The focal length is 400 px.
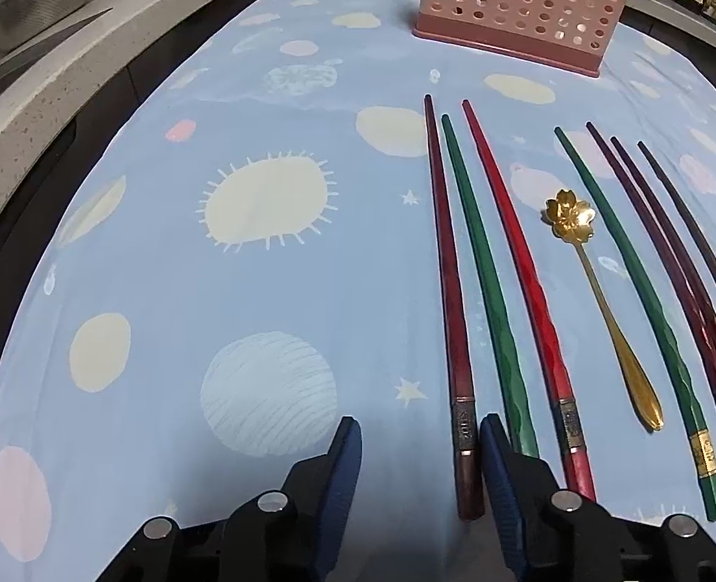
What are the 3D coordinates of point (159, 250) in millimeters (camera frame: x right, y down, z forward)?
(-92, -20, 168)

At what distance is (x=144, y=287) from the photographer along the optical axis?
0.516 ft

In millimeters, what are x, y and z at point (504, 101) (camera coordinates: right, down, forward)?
(96, -133, 240)

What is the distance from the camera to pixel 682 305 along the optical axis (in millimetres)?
146

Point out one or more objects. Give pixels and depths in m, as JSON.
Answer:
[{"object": "pale blue cloth", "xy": [159, 265], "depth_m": 0.163}, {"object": "gold spoon", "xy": [637, 383], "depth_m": 0.125}, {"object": "maroon chopstick", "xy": [451, 316], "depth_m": 0.145}]

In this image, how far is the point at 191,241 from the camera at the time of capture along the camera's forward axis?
0.17 meters

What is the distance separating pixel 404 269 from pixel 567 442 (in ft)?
0.30

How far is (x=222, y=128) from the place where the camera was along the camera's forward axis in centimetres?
21.9

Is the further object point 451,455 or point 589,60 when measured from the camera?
point 589,60

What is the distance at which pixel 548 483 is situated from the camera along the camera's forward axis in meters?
0.08

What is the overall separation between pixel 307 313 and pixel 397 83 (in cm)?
18.6

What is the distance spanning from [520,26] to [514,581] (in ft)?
1.28

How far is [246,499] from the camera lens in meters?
0.11

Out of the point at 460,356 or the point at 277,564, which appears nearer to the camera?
the point at 277,564

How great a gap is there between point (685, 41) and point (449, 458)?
104.3 centimetres

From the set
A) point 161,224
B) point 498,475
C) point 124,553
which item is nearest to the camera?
point 124,553

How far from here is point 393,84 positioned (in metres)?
0.25

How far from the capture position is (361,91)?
241 millimetres
